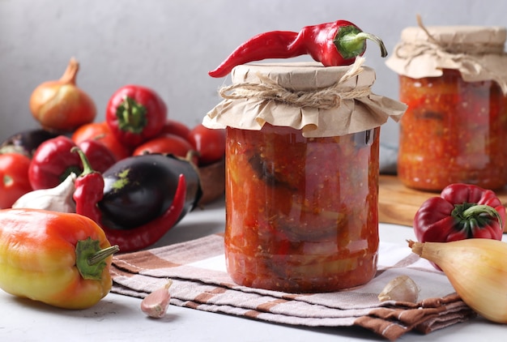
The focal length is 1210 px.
Range to the striped cloth napkin seen at [286, 307]? Tell me briefly.
Answer: Approximately 28.5 in.
Which is further into the scene, the red chili pepper seen at [304, 43] or the eggplant seen at [146, 189]? Answer in a sentence.
Answer: It's the eggplant.
If you measured from the camera, would point [394, 198] or point [36, 276] be closer? Answer in a sentence.
Answer: The closer one is point [36, 276].
